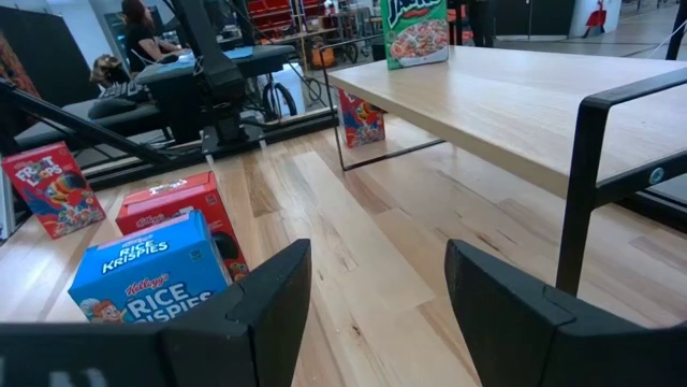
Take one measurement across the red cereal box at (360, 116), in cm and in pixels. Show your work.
Actual size ~ 7.9 cm
Endpoints: (339, 119), (381, 114)
Apparent size = sqrt((381 - 339)**2 + (119 - 114)**2) = 42 px
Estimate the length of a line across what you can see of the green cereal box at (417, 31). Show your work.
Actual size ~ 7.8 cm
Endpoints: (384, 35), (447, 28)
Apparent size = sqrt((447 - 384)**2 + (35 - 28)**2) = 63 px
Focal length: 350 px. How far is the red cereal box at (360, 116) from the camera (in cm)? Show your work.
Distance = focal length * actual size / apparent size = 350 * 7.9 / 42 = 65.8 cm
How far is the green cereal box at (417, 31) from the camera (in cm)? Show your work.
Distance = focal length * actual size / apparent size = 350 * 7.8 / 63 = 43.3 cm
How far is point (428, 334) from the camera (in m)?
0.261
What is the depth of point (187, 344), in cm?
4.1
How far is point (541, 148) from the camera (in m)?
0.173
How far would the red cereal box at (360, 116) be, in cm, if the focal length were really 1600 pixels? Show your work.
Distance = focal length * actual size / apparent size = 1600 * 7.9 / 42 = 301.0 cm
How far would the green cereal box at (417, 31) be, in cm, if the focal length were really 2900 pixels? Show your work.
Distance = focal length * actual size / apparent size = 2900 * 7.8 / 63 = 359.0 cm
